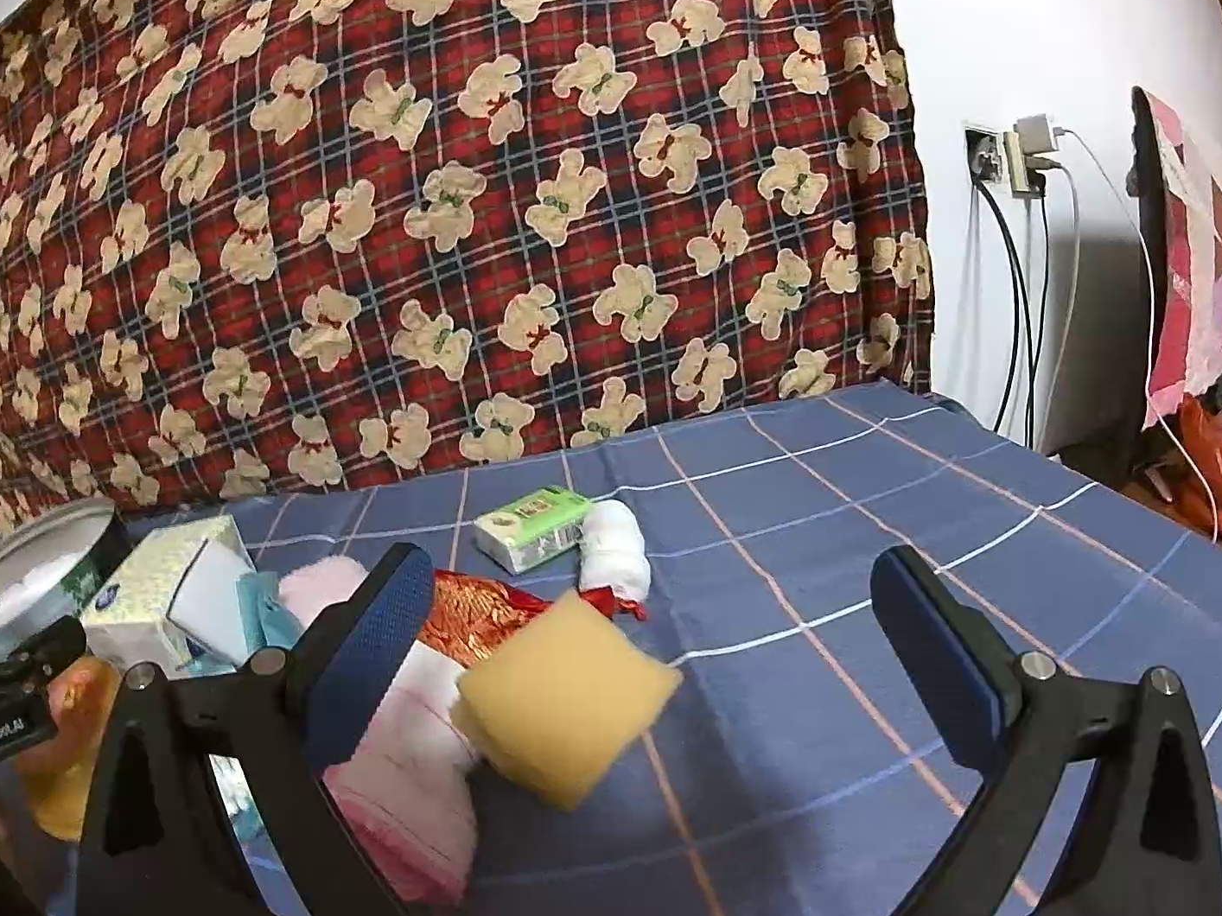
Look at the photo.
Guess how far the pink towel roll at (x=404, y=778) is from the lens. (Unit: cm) The pink towel roll at (x=404, y=778) appears at a camera distance of 12.6 cm.
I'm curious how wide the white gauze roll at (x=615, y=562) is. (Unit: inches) Edge to edge, the white gauze roll at (x=615, y=562) spans 1.4 in.
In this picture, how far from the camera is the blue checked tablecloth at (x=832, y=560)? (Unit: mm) The range from the camera to the blue checked tablecloth at (x=832, y=560) is 284 mm.
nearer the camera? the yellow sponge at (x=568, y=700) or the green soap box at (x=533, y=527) Of the yellow sponge at (x=568, y=700) and the green soap box at (x=533, y=527), the lower depth value goes to the yellow sponge.
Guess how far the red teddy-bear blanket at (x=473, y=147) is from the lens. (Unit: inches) The distance between the lens and the red teddy-bear blanket at (x=473, y=147) is 15.7 in.
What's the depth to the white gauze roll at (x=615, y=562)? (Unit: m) Relative to the camera, the white gauze roll at (x=615, y=562) sits at a depth of 0.267 m.
